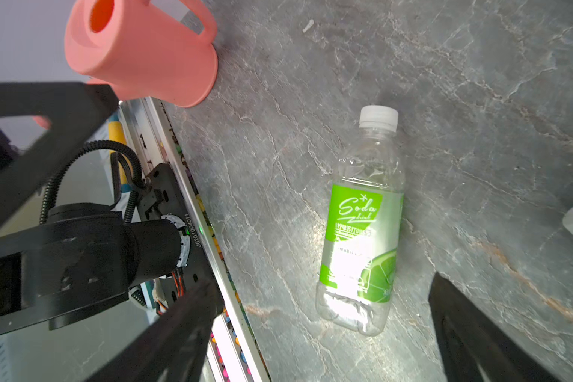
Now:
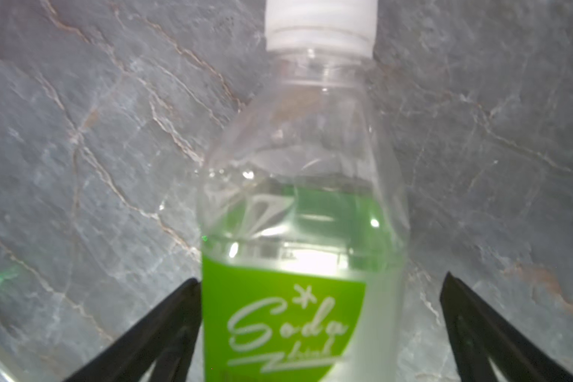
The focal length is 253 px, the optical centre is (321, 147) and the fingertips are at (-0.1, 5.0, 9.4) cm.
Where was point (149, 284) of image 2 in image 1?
[291, 227]
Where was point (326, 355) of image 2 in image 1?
[368, 218]
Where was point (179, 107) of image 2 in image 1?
[319, 147]
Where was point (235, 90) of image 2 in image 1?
[343, 142]
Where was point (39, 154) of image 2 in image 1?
[260, 162]
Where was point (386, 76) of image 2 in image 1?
[409, 140]
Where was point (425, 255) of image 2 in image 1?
[427, 229]
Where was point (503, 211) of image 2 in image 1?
[469, 209]
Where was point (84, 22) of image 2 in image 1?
[289, 113]
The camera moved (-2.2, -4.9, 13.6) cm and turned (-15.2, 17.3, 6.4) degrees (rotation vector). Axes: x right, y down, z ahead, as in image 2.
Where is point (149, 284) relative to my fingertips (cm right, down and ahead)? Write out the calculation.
Match in image 1: (291, 227)
Lens distortion: small
With the camera's turn undone = (291, 227) rotated by (15.2, -17.3, -6.4) degrees = (217, 168)
Disparity in y = 168 - 284 = -116 px
Pixels from centre = 168 - 147 = 21 px
Depth = (focal length × move down - pixels from centre × move ahead) / disparity = (253 × (-4.9) - 21 × 13.6) / (-116) = (-1239.7 - 285.6) / (-116) = -1525.3 / (-116) = 13.1 cm
Right of the camera ≈ -8.9 cm
Down from the camera ≈ 6.6 cm
From the fingertips = (right, down, depth) - fingertips = (-8.9, 6.6, 13.1) - (-0.1, 5.0, 9.4) = (-8.8, 1.6, 3.7) cm
Between the fingers? no
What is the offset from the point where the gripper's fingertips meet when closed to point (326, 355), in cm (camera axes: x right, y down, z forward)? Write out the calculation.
Match in image 1: (368, 218)
Lens distortion: small
With the camera's turn undone = (368, 218) rotated by (15.2, -17.3, -6.4) degrees = (294, 147)
Disparity in y = 147 - 355 = -208 px
Pixels from centre = 147 - 147 = 0 px
Depth = (focal length × move down - pixels from centre × move ahead) / disparity = (253 × (-4.9) - 0 × 13.6) / (-208) = (-1239.7 - 0) / (-208) = -1239.7 / (-208) = 6.0 cm
Right of the camera ≈ 0.1 cm
Down from the camera ≈ 4.6 cm
From the fingertips = (right, down, depth) - fingertips = (0.1, 4.6, 6.0) - (-0.1, 5.0, 9.4) = (0.2, -0.4, -3.4) cm
Between the fingers? no
